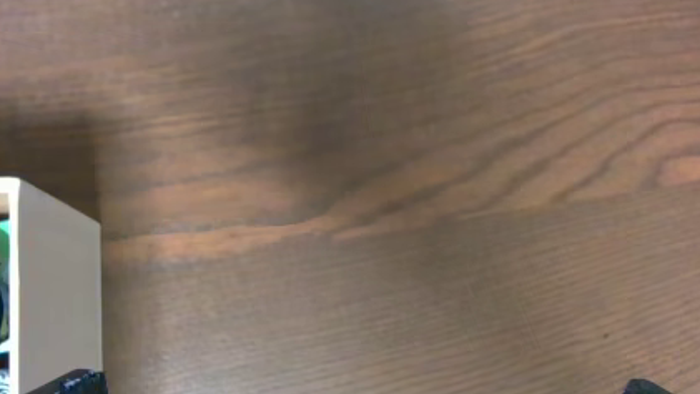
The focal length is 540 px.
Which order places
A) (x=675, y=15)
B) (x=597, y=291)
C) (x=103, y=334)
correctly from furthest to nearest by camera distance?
(x=675, y=15)
(x=597, y=291)
(x=103, y=334)

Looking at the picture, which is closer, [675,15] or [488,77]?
[488,77]

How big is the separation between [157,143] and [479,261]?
0.204 meters

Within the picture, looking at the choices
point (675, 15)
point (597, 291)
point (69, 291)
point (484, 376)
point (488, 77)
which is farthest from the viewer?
point (675, 15)

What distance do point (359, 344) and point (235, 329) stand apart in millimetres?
71

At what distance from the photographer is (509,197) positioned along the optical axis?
0.340 m

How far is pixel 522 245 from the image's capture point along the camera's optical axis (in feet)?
1.097

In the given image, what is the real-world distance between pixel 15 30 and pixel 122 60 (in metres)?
0.062

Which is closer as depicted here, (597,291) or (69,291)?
(69,291)

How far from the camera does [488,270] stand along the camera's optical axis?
327 millimetres

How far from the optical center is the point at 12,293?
194 mm

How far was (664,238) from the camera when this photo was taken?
0.350 meters

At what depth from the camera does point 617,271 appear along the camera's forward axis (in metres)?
0.340

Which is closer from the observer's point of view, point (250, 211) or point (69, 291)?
point (69, 291)

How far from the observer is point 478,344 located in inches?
12.44

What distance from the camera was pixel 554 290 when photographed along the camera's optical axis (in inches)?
13.02

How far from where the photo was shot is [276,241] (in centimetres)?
31.3

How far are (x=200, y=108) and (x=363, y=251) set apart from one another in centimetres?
12.9

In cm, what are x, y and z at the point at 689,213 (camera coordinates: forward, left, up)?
(35.7, -22.8, -1.1)

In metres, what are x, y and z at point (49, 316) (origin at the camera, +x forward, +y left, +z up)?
(0.223, 0.126, -0.050)

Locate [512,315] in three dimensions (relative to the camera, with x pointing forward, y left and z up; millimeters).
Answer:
(323, -99, -72)

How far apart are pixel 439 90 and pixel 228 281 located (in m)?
0.178

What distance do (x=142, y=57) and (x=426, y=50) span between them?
17.6 centimetres
